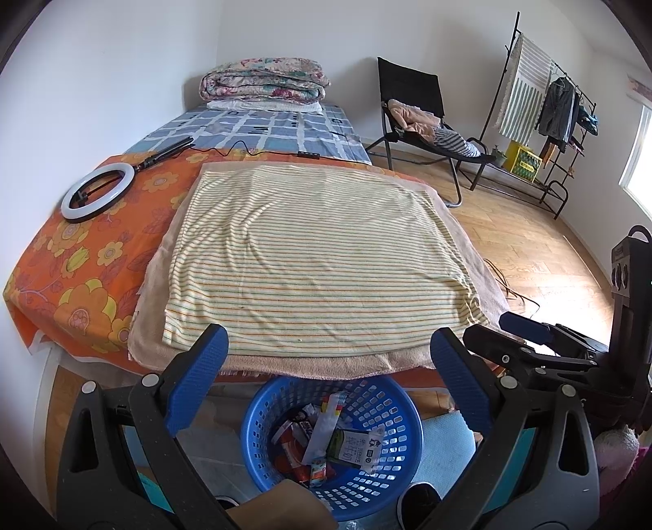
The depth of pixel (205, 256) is 36.2 centimetres.
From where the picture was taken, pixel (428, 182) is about 156.7 centimetres away.
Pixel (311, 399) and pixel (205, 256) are 34.0 centimetres apart.
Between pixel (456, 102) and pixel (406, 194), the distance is 171.0 centimetres.
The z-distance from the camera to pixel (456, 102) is 158.5 centimetres.
